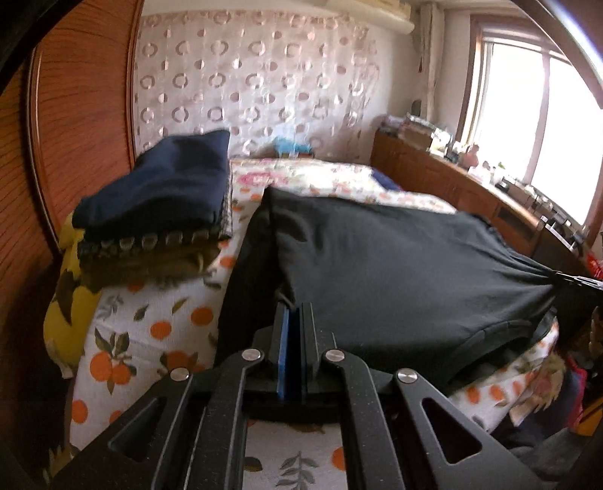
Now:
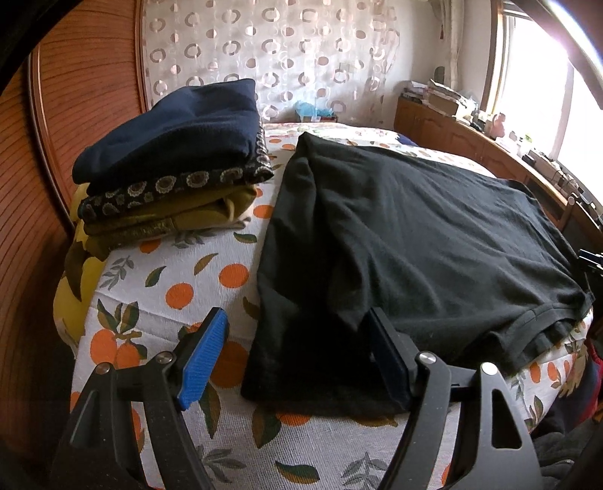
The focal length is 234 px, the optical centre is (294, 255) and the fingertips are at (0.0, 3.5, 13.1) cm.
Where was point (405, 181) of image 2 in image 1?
[354, 229]
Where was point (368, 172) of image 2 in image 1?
[317, 225]
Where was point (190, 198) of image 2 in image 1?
[168, 253]
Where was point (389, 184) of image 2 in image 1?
[336, 234]
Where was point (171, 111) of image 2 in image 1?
[154, 167]
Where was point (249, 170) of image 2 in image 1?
[214, 233]
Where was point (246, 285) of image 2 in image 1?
[211, 324]
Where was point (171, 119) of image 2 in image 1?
[154, 175]
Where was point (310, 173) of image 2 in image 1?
[269, 227]
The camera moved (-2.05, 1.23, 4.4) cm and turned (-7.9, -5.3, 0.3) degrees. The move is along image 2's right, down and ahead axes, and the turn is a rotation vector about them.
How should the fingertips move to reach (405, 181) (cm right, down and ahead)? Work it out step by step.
Same point in image 1: (354, 229)
Lens distortion: too large to triangulate
Depth by eye ≈ 23.1 cm
Right of the camera ≈ 12.3 cm
Down from the camera ≈ -8.3 cm
Offset = (right, down, depth) - fingertips = (12.3, -8.3, 23.1) - (0.0, 3.5, 13.1) = (12.3, -11.8, 10.0) cm
Would closing now pinch that exact spot? no
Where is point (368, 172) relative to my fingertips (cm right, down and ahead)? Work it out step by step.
Same point in image 1: (317, 225)
Lens distortion: too large to triangulate
Depth by eye ≈ 22.7 cm
Right of the camera ≈ 7.7 cm
Down from the camera ≈ -8.7 cm
Offset = (right, down, depth) - fingertips = (7.7, -8.7, 22.7) - (0.0, 3.5, 13.1) = (7.7, -12.2, 9.6) cm
Would closing now pinch that exact spot? no
